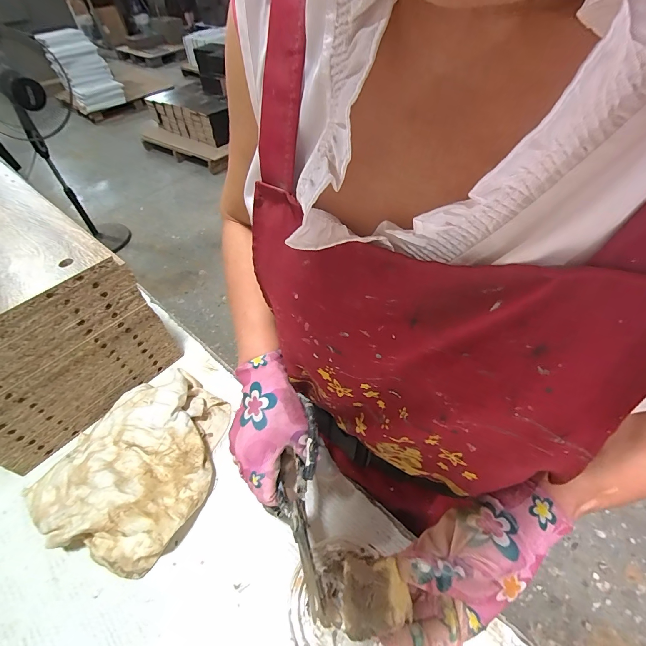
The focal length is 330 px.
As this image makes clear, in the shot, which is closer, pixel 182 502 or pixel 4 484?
pixel 182 502

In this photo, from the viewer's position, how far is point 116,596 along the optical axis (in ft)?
1.08

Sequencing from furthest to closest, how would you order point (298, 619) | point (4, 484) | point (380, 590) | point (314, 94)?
point (4, 484) > point (298, 619) > point (380, 590) > point (314, 94)

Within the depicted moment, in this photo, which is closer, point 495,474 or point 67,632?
point 495,474

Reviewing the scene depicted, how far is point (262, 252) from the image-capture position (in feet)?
0.83

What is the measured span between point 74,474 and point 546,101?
0.50 m

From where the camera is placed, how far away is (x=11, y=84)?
1.39m

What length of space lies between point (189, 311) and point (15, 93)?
1.15 metres

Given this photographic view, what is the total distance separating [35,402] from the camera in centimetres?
37.9

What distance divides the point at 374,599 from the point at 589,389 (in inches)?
7.63

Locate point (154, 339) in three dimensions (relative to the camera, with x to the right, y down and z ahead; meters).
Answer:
(-0.237, 0.024, 0.464)

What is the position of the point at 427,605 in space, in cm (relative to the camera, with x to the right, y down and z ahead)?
(8.5, 23.0, 26.9)

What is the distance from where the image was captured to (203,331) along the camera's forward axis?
1.73 m

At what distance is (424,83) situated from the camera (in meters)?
0.14

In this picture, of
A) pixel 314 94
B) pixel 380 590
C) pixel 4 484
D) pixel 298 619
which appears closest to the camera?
pixel 314 94

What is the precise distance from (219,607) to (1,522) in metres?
0.28

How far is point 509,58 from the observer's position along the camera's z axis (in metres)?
0.12

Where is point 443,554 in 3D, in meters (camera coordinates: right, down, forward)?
(0.100, 0.192, 0.275)

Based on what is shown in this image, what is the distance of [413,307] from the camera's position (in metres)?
0.18

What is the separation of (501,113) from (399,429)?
0.667 ft

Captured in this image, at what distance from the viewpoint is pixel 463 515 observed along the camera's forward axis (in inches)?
11.05

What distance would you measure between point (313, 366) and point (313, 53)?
8.05 inches

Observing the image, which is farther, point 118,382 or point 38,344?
point 118,382
